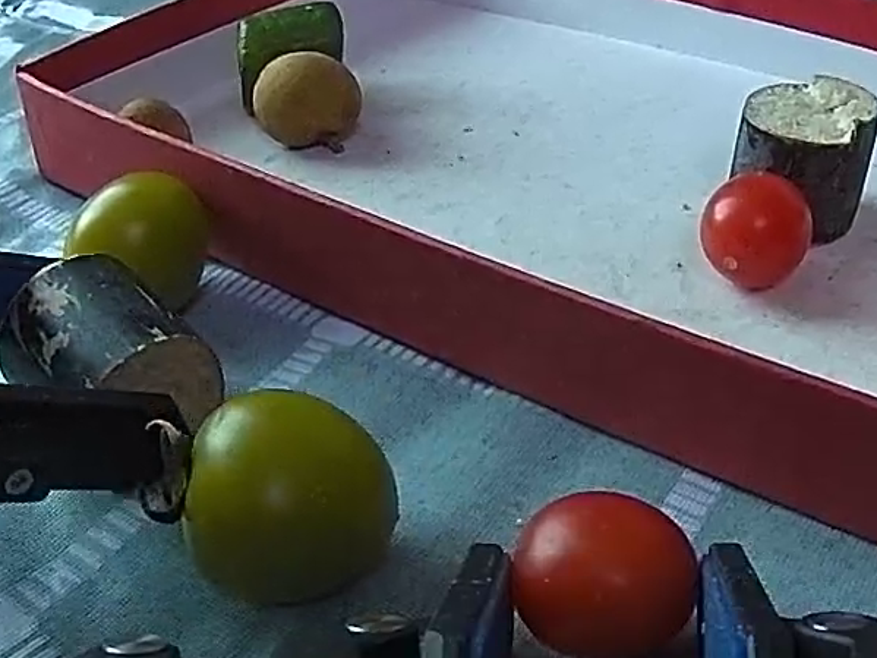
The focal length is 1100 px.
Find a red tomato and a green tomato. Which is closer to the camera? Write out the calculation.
Red tomato: pixel (602, 573), depth ≈ 14.0 cm
Green tomato: pixel (293, 494), depth ≈ 16.5 cm
Depths: 14.0 < 16.5
Closer: red tomato
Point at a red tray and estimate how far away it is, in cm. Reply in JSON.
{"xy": [554, 90], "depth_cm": 34.3}
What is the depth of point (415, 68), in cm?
35.5
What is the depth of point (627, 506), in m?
0.146
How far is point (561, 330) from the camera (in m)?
0.198
